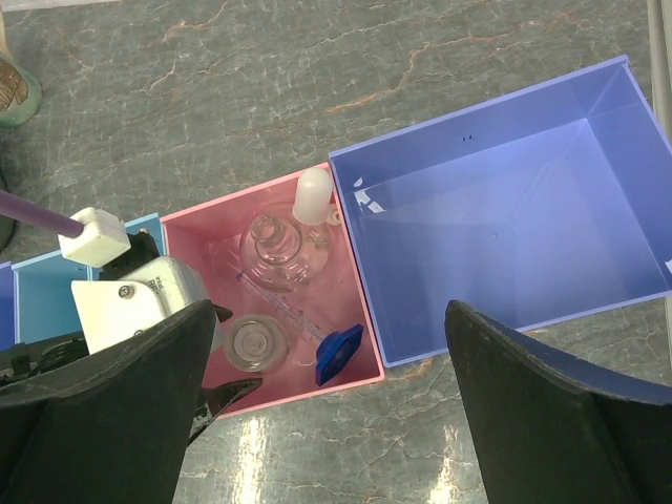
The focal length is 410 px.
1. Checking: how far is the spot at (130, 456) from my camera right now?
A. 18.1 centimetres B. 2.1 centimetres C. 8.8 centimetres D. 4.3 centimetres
C. 8.8 centimetres
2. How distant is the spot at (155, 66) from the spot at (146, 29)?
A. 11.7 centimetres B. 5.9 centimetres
B. 5.9 centimetres
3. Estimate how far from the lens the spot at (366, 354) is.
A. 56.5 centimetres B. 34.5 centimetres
B. 34.5 centimetres
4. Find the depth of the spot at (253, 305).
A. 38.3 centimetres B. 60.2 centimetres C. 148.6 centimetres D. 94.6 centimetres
A. 38.3 centimetres
